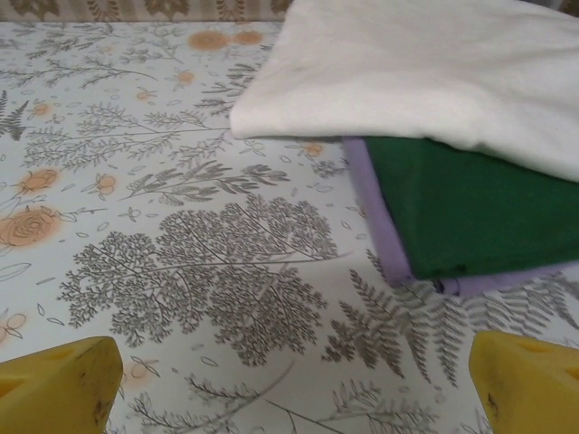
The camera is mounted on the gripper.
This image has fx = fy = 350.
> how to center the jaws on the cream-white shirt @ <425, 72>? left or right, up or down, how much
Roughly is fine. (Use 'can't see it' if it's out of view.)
That's 8 cm right and 6 cm up.
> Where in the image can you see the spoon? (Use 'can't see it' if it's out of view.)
can't see it
